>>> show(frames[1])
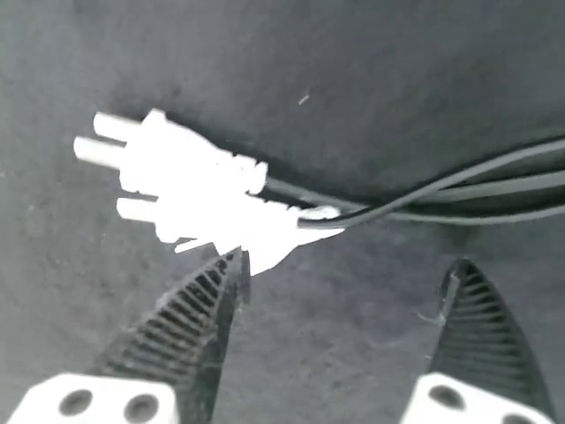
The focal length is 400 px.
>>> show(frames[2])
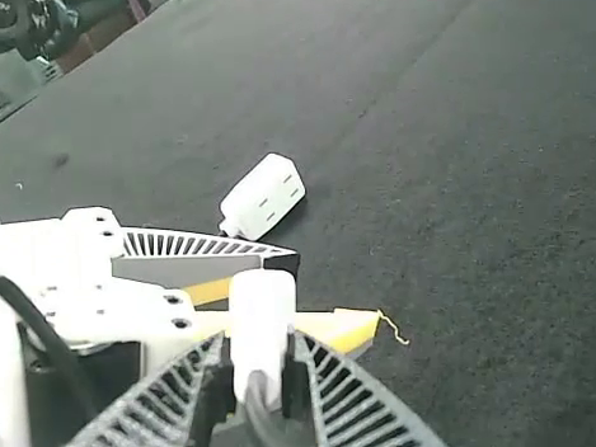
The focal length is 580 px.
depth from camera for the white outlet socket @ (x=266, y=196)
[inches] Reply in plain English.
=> Close to 13.3 inches.
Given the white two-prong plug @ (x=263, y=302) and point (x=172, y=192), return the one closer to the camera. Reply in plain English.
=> The white two-prong plug @ (x=263, y=302), it seems.
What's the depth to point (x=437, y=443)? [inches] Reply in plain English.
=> Around 3.5 inches.
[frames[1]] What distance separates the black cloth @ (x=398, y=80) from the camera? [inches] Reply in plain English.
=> Around 4.4 inches.
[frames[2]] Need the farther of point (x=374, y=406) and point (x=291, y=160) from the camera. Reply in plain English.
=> That would be point (x=291, y=160).
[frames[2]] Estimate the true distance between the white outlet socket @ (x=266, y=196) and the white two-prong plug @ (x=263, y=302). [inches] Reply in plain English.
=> ~8.5 inches
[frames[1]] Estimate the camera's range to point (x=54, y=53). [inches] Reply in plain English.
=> Roughly 4.9 inches.
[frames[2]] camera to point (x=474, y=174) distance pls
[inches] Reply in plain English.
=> Its depth is about 12.2 inches.
